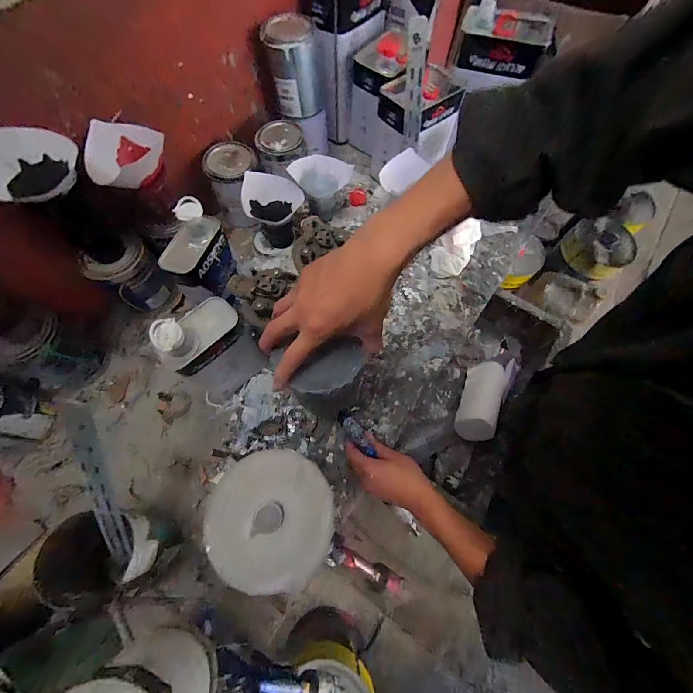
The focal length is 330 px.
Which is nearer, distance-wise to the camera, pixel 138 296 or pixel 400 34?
pixel 138 296

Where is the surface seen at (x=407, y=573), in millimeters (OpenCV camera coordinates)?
(220, 820, 1179)

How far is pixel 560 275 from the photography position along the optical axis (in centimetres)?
131.7

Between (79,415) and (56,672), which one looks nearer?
(79,415)

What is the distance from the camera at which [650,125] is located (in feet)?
0.833

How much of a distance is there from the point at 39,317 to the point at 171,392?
0.234 m

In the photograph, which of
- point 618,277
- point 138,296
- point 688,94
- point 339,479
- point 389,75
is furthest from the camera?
point 618,277

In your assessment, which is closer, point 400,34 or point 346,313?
point 346,313

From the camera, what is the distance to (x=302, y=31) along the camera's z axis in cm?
62.2

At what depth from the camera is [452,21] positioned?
1.130m

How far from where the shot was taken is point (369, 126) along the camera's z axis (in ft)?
2.538

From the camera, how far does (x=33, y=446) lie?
54.0 centimetres

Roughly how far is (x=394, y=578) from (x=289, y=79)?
912 mm

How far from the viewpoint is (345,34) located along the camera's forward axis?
67.3 centimetres

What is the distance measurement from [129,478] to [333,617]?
2.765 ft

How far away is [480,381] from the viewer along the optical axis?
74.9 centimetres

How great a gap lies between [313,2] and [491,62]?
365 mm

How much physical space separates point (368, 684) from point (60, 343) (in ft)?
3.326

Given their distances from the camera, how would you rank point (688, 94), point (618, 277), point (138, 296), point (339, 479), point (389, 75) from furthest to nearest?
point (618, 277)
point (389, 75)
point (138, 296)
point (339, 479)
point (688, 94)

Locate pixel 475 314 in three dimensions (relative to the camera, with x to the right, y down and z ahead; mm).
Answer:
(262, -65, 665)

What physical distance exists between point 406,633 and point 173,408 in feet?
3.894

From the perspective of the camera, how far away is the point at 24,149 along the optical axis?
0.435 meters

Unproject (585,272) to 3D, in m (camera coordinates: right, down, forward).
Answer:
(0.964, -0.300, 1.315)
